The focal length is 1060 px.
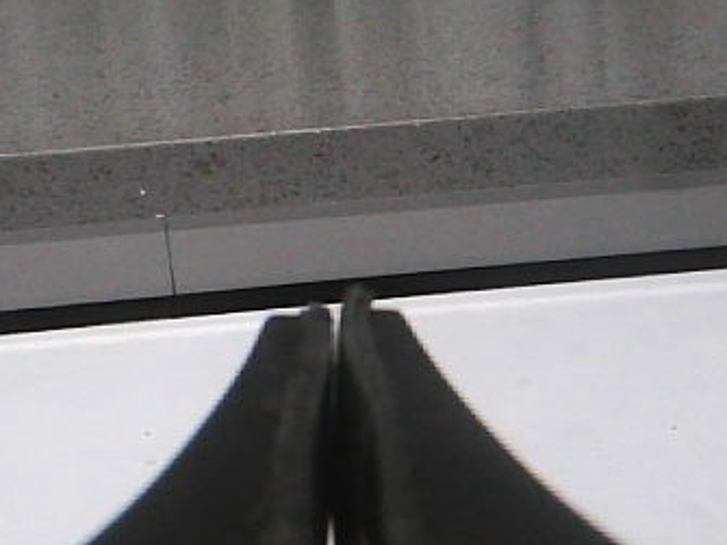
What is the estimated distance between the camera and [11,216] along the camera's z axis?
0.516 meters

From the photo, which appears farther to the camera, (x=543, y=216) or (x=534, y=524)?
(x=543, y=216)

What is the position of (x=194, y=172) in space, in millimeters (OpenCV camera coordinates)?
(-82, -48, 512)

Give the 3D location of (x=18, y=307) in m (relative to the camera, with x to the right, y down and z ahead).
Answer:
(-0.178, 0.018, 0.553)

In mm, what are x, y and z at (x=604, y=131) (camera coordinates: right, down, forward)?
(116, -68, 512)

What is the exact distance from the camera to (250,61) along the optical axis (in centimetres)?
62.0

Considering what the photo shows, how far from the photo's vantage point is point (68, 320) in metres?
0.557

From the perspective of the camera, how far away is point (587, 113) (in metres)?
0.507

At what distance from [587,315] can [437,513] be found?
45.9 centimetres

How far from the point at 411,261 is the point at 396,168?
0.197 ft

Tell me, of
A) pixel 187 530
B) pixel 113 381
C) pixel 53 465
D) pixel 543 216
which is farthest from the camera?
pixel 543 216

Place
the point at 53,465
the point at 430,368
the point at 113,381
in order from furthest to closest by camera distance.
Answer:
the point at 113,381
the point at 53,465
the point at 430,368

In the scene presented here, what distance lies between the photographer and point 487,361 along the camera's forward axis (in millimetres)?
498

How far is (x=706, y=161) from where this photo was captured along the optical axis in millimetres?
523

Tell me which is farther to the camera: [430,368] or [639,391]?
[639,391]

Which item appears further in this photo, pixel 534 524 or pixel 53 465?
pixel 53 465

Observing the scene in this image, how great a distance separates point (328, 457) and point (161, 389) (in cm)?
39.5

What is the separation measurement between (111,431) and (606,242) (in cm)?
26.2

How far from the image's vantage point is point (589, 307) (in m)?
0.532

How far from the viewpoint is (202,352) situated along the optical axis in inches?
20.47

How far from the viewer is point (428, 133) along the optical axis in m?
0.509

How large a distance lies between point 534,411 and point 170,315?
200mm

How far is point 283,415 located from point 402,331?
0.022m
